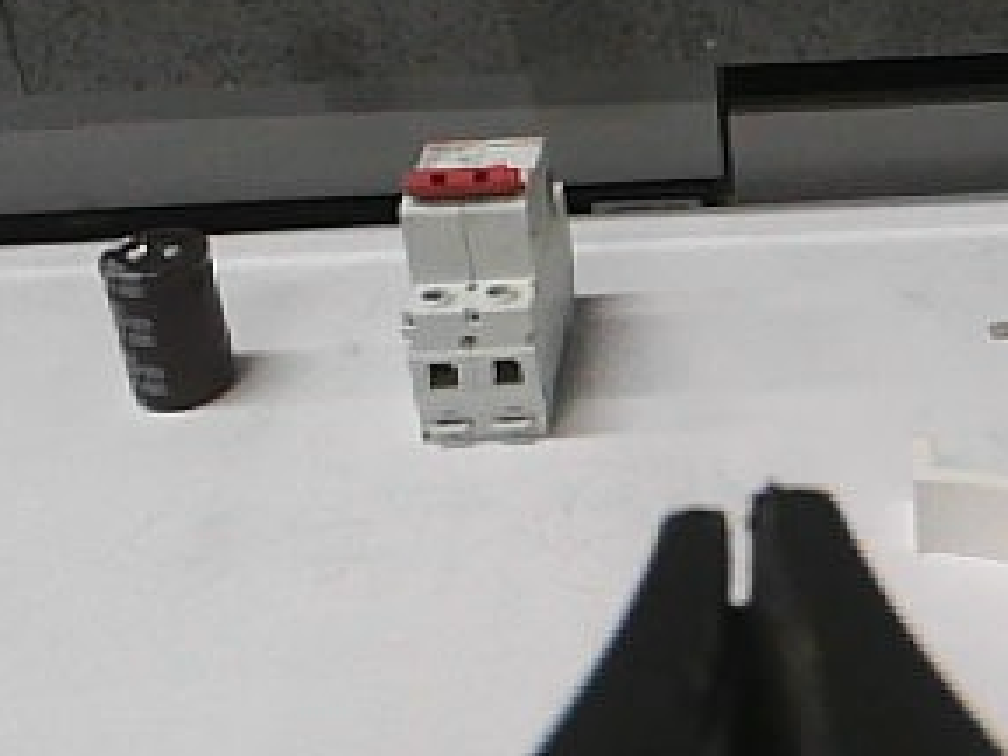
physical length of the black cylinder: 0.053 metres.
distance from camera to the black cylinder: 0.487 metres.
